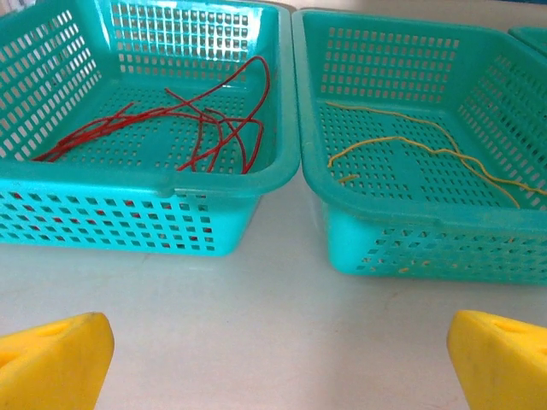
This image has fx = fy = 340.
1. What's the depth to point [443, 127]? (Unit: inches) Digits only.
16.9
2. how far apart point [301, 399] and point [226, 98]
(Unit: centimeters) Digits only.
35.6
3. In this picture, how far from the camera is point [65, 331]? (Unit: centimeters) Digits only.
7.9
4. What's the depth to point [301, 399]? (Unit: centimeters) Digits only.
19.2
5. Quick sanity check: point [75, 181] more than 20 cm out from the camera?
no
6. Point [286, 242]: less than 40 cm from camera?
yes
